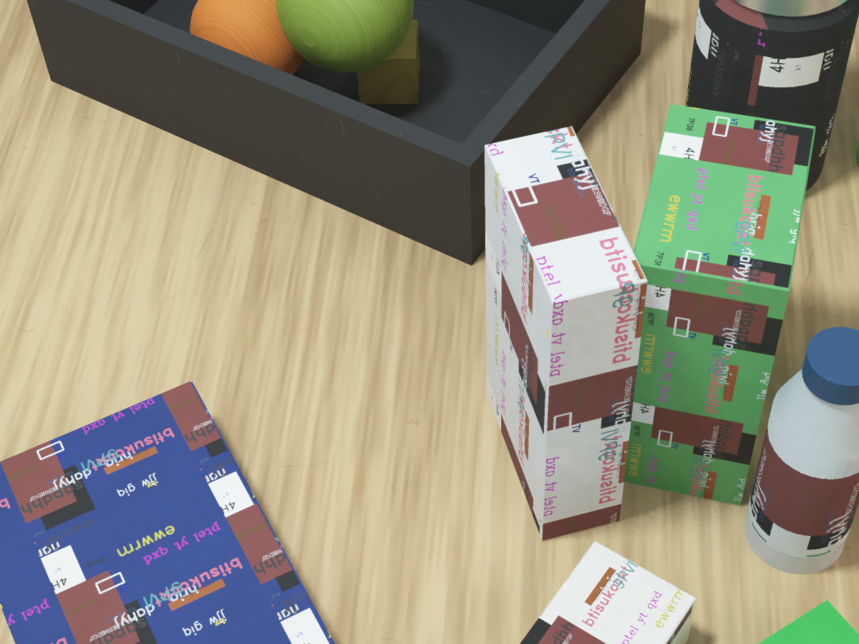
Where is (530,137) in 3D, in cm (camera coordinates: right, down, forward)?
(4.2, -7.7, 62.9)

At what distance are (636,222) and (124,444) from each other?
1.007ft

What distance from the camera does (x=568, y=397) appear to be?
24.52 inches

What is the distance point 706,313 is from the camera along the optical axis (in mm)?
617

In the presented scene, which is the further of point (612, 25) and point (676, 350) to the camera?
point (612, 25)

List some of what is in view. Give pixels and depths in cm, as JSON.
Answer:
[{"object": "bottle", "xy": [809, 461], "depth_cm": 62.4}]

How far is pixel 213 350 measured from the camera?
78.6 centimetres

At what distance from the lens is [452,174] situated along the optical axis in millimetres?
771

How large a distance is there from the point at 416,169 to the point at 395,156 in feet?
0.044

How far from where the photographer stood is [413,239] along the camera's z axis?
2.724 ft

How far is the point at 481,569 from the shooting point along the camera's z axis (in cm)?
69.9

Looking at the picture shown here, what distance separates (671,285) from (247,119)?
0.318 m

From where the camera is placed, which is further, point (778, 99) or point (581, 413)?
point (778, 99)

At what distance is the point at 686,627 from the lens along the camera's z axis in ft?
2.146

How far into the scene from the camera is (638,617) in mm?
637

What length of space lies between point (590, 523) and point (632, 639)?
85mm

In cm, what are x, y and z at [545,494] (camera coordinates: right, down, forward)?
(5.2, 7.7, 67.5)

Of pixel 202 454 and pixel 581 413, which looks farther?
pixel 202 454
